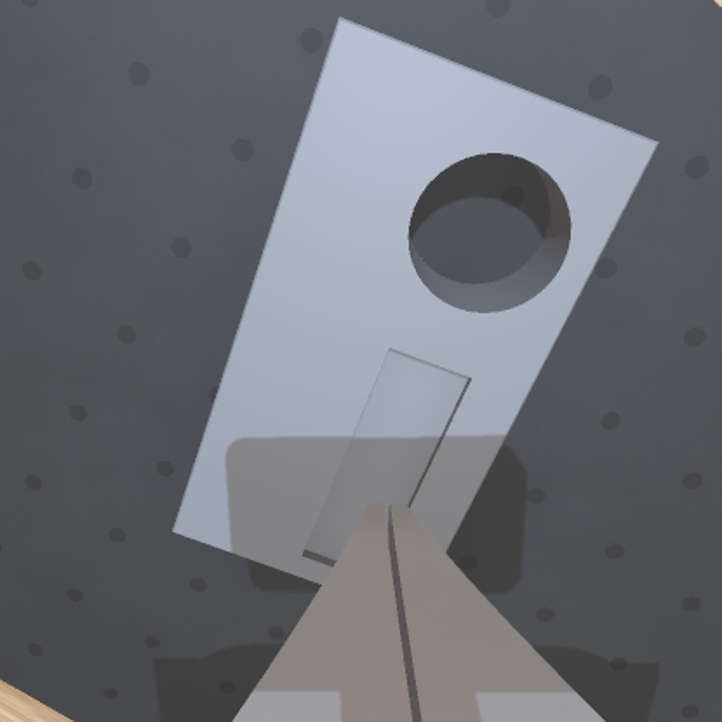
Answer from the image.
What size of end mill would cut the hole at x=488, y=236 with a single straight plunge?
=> 35 millimetres.
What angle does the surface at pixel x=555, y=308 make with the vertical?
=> 90°.
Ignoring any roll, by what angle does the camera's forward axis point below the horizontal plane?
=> 69°.
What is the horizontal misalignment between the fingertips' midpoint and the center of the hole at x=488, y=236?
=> 44 millimetres.
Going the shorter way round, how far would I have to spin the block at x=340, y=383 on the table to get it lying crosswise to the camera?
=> 69°.
